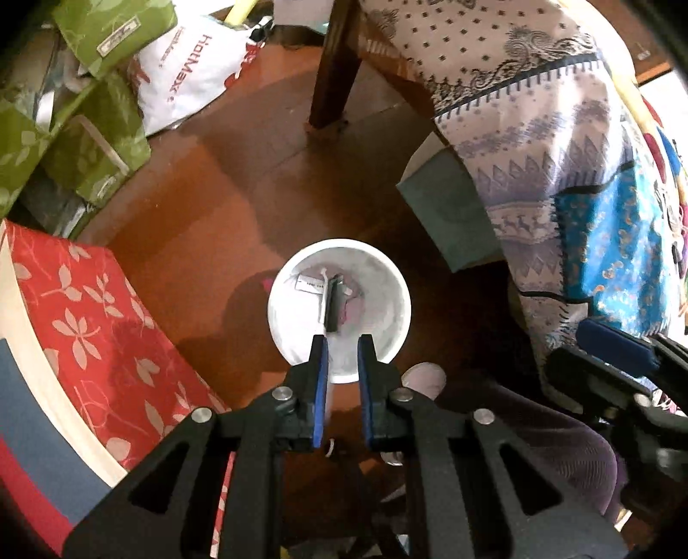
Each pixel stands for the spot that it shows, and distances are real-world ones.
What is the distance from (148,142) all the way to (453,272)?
0.803 m

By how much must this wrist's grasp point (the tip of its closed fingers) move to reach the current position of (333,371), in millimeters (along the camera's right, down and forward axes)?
(-15, 96, 219)

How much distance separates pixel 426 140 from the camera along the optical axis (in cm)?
45.4

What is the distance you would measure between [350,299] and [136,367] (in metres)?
0.395

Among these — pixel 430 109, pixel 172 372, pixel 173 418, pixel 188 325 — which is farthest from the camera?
pixel 188 325

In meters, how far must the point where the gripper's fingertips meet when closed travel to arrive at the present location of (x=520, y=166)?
0.209

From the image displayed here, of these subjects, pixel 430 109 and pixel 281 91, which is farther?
pixel 281 91

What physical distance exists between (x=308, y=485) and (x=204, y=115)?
91.7 centimetres

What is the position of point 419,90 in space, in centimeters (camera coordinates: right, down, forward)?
(8.0, -19.7, 21.9)

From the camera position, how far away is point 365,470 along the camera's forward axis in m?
0.510

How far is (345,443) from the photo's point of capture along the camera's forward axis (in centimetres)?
50.3

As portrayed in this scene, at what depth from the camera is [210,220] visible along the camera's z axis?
47.8 cm

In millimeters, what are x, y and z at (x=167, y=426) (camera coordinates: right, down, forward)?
(-238, 201, 253)

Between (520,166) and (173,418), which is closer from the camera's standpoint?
(520,166)

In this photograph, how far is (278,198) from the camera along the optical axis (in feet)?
1.677

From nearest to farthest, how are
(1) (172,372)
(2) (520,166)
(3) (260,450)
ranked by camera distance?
(3) (260,450), (2) (520,166), (1) (172,372)

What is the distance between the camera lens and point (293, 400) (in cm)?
7.6

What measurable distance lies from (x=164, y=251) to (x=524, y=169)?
597 mm

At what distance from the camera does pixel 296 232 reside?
515 millimetres

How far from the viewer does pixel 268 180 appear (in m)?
0.509

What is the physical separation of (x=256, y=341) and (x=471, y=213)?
47.4 cm

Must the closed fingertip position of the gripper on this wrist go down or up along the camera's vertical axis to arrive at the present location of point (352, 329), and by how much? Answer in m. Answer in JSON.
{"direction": "down", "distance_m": 0.059}

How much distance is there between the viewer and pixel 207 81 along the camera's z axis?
0.416 m

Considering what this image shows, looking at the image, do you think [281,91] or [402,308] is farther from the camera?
[281,91]

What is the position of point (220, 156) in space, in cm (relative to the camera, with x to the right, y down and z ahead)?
(-26.9, -26.3, 48.7)

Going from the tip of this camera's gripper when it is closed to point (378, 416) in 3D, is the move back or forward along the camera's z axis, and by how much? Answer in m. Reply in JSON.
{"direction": "back", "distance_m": 0.059}

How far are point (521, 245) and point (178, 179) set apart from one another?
0.621 m
